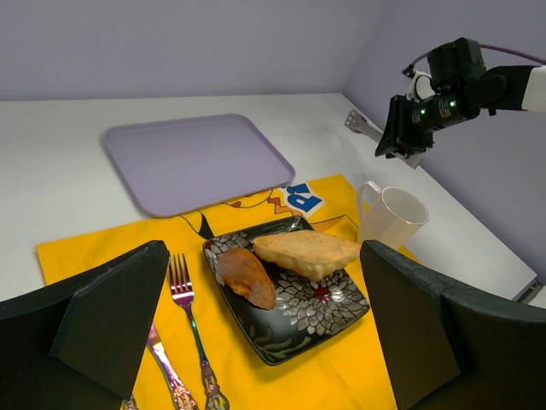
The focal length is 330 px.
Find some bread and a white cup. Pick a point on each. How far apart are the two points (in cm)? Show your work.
Bread: pixel (313, 254), depth ≈ 46.6 cm
White cup: pixel (404, 219), depth ≈ 49.8 cm
Difference in the image plane ≈ 14.8 cm
Depth difference = 49.8 - 46.6 = 3.2 cm
Distance = sqrt(difference in the image plane^2 + depth difference^2) = sqrt(14.8^2 + 3.2^2) = 15.1 cm
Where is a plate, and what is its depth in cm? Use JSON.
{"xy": [311, 312], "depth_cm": 46.1}
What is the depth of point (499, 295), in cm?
62.5
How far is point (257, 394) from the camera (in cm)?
37.5
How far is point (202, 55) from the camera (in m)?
0.700
